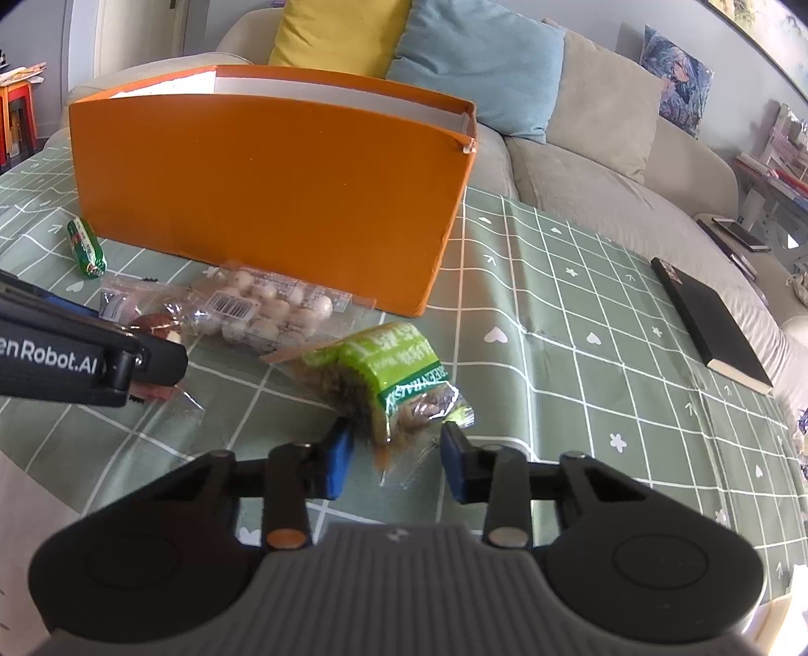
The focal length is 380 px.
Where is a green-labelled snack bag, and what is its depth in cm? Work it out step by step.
Location: (383, 377)
Edge pixels: (346, 338), (415, 443)
Size in pixels = √((415 − 346)² + (443 − 338)²) = 126 px
Actual size ≈ 4.5 cm
Distance from the camera = focal length × actual size / size in pixels = 380 × 4.5 / 126 = 13.6 cm
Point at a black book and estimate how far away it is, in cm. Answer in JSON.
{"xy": [719, 340], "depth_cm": 31.4}
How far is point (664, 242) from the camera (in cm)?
52.9
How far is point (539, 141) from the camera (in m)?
0.786
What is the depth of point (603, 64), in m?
0.744
